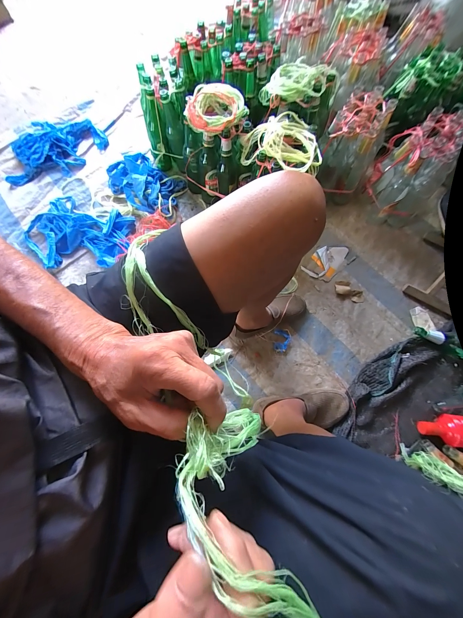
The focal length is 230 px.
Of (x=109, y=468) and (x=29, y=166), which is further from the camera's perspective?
(x=29, y=166)

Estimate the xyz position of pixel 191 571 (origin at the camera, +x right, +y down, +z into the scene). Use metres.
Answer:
(-0.022, 0.143, 0.126)

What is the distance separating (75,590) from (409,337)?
3.115 ft

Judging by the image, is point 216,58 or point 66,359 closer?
point 66,359

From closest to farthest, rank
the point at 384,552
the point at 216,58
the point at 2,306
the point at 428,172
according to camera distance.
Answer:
the point at 384,552, the point at 2,306, the point at 428,172, the point at 216,58

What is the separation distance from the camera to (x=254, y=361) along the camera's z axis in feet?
2.427

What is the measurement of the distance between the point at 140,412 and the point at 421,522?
0.788 ft

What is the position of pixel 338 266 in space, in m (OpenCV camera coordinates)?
(0.400, -0.159, 0.865)

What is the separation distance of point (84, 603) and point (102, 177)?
4.088 ft

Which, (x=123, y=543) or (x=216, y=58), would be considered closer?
(x=123, y=543)

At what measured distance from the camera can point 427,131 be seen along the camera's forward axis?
0.749 meters

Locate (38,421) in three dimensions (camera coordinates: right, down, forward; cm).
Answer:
(-17.7, 10.3, 21.2)

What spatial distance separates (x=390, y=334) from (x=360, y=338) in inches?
4.51

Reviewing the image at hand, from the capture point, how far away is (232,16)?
3.144ft

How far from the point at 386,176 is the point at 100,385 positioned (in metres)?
1.096

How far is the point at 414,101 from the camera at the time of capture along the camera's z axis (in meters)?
0.898

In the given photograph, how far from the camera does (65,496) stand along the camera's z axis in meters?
0.196

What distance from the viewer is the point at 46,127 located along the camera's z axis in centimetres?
109.4

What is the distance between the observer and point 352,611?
0.170 m

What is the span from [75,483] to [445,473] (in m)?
0.356

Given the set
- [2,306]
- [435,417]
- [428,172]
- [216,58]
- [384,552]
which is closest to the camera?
[384,552]

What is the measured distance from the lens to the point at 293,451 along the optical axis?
28.4 cm

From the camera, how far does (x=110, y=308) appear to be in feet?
0.997
